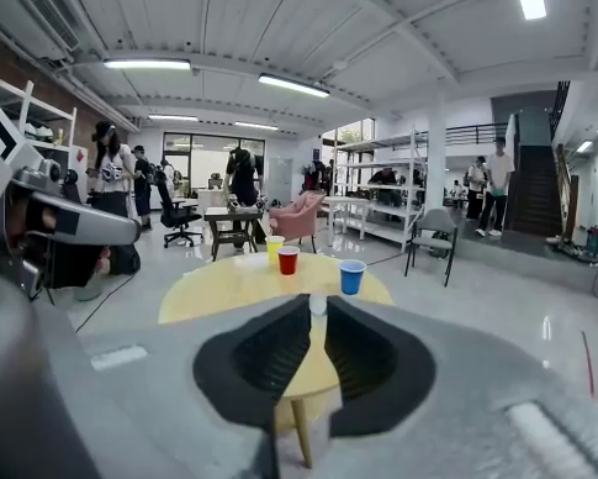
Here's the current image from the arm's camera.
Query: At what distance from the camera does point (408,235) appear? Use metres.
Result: It's about 2.90 m away.
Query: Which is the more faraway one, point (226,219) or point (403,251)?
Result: I think point (403,251).
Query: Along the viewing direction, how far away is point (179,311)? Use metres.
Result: 0.41 m.
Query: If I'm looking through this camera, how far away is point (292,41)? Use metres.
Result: That's 1.65 m.
